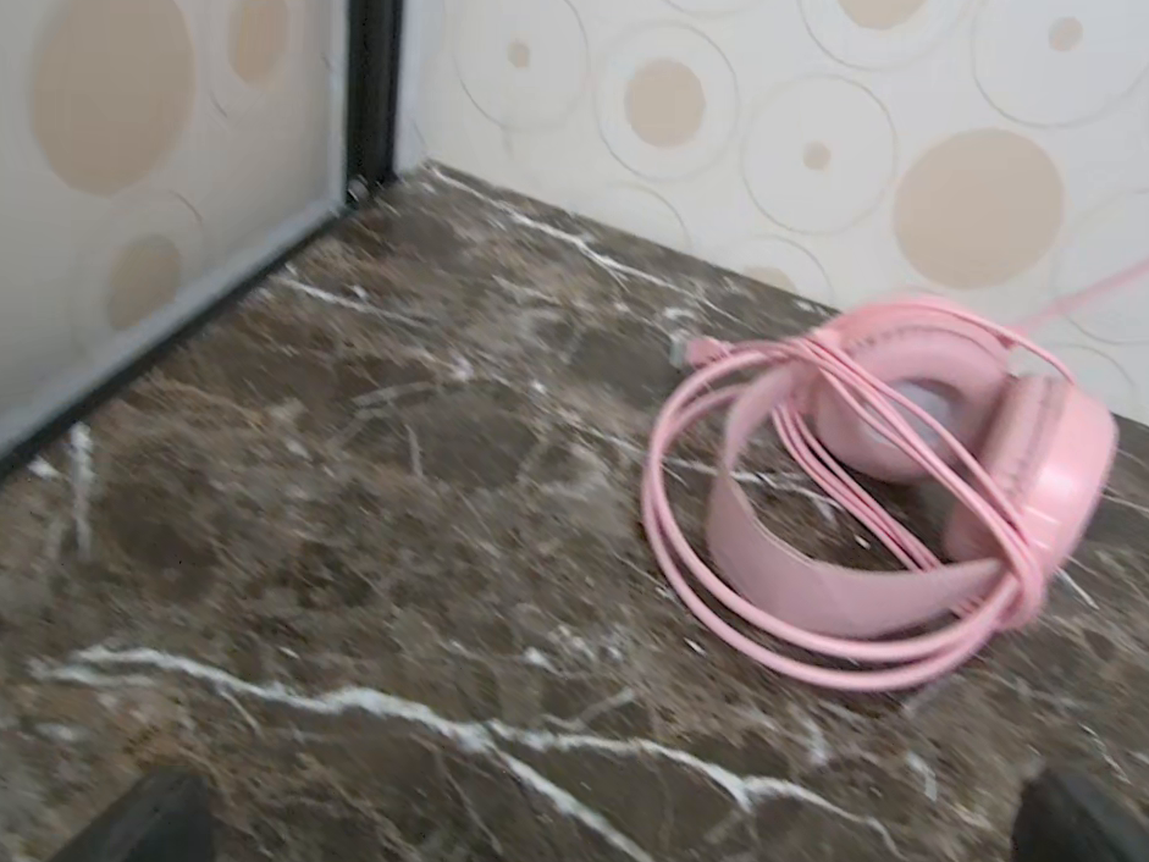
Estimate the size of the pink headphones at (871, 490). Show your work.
Real size ≈ 19.6 cm
Edge pixels: (664, 407), (1060, 566)
Size in pixels = √((1060 − 664)² + (566 − 407)²) = 427 px
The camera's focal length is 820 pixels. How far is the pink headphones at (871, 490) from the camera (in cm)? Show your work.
Depth = focal length × real size ÷ size in pixels = 820 × 19.6 ÷ 427 = 37.6 cm
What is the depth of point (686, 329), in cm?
54.0
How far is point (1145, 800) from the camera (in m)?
0.345
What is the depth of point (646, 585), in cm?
37.2
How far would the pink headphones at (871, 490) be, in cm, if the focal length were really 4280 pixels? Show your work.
Depth = focal length × real size ÷ size in pixels = 4280 × 19.6 ÷ 427 = 196.5 cm
